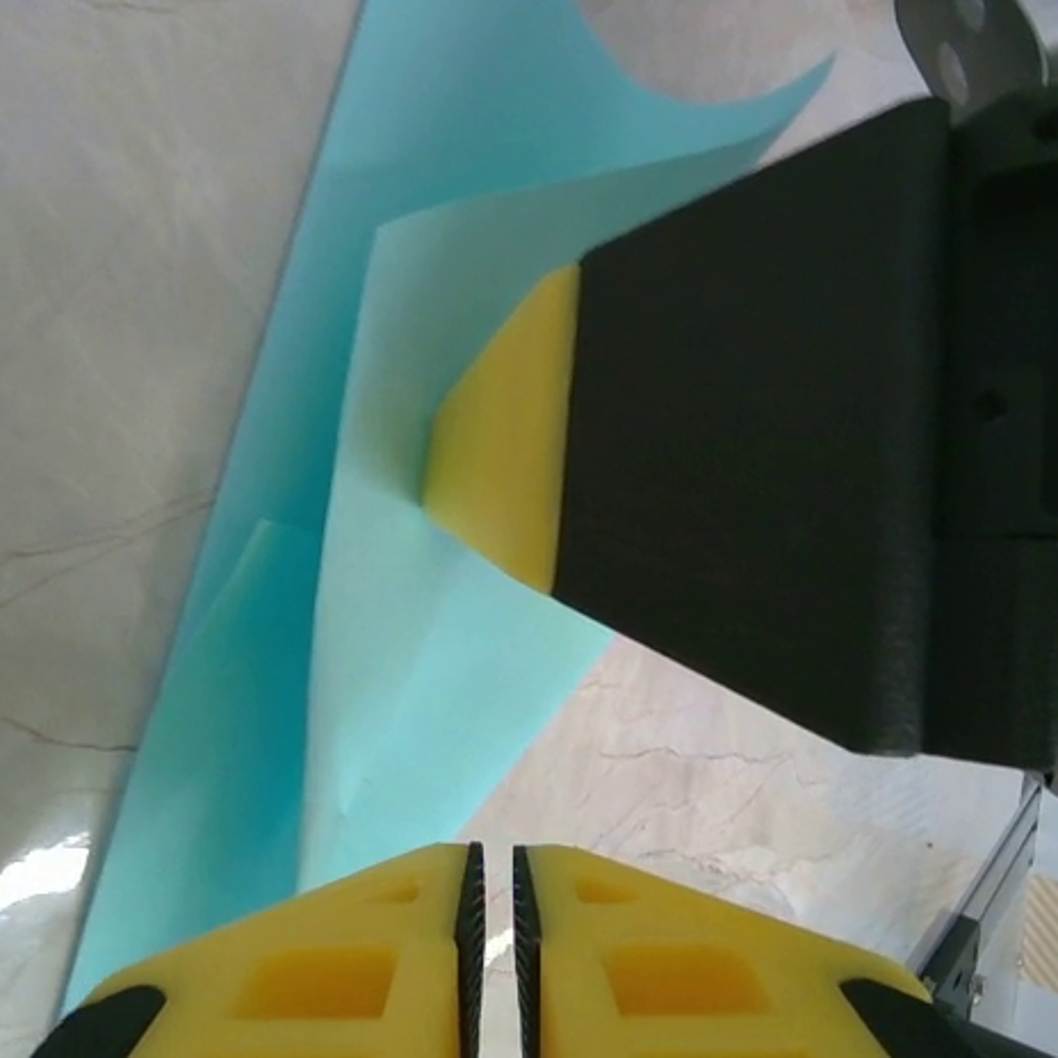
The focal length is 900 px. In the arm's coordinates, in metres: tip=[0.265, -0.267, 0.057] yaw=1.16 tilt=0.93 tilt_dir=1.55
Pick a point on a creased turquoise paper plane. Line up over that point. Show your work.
Creased turquoise paper plane: pixel (482, 96)
Spot straight below the gripper: (259, 791)
Offset right in the picture ≈ 0.042 m
Offset up in the picture ≈ 0.096 m
Picture right, in the arm's axes = (cos(yaw), sin(yaw)) = (cos(1.16), sin(1.16)) = (0.399, 0.917)
Picture up, in the arm's axes = (-sin(yaw), cos(yaw)) = (-0.917, 0.399)
Move = offset right × picture right + offset up × picture up = 0.042 × (0.399, 0.917) + 0.096 × (-0.917, 0.399) = (-0.071, 0.077) m
New position = tip + move = (0.265, -0.267) + (-0.071, 0.077) = (0.194, -0.190) m
Distance to move = √((-0.071)² + 0.077²) = 0.105 m
Lined up before the move (within 0.02 m)? 0.105 ≥ 0.02, so no
